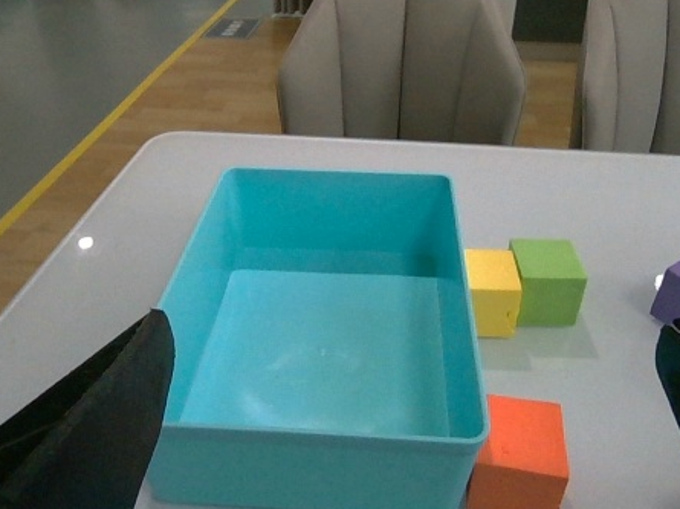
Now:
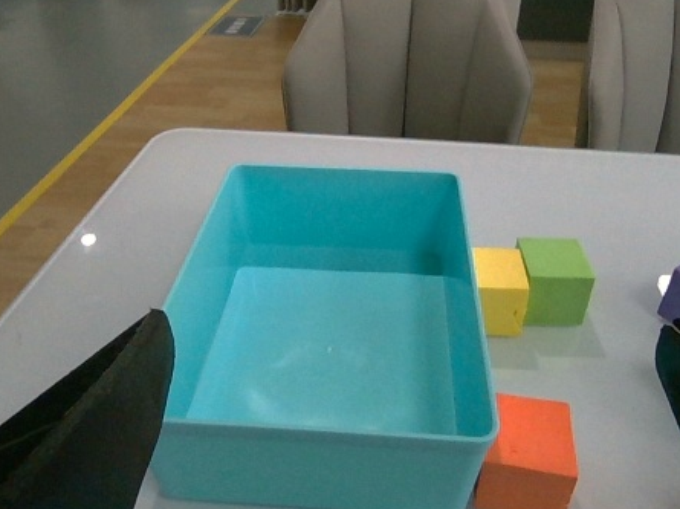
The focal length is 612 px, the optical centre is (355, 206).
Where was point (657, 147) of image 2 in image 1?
[652, 147]
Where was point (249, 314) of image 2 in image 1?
[243, 316]
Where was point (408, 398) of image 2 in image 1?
[402, 399]
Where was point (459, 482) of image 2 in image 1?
[451, 483]
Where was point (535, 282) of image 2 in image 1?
[527, 283]
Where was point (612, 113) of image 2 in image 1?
[605, 114]
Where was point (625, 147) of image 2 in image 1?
[620, 148]
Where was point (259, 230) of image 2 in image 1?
[253, 232]
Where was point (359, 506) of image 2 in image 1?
[352, 508]
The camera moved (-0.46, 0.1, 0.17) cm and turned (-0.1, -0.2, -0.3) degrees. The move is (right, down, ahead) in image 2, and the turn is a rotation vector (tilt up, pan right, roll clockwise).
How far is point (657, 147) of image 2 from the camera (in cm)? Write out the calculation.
Match in image 1: (652, 147)
Lens distortion: small
With the camera's turn undone = (652, 147) rotated by (0.1, 0.2, 0.3) degrees = (655, 147)
Shift in x = 655 - 657 = -2 px, too small to triangulate
Estimated depth ≈ 100.9 cm
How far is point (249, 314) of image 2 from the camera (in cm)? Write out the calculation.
Match in image 1: (243, 316)
Lens distortion: small
With the camera's turn undone = (243, 316) rotated by (0.1, 0.2, 0.3) degrees = (245, 314)
Shift in x = 245 - 249 = -4 px, too small to triangulate
Estimated depth ≈ 59.6 cm
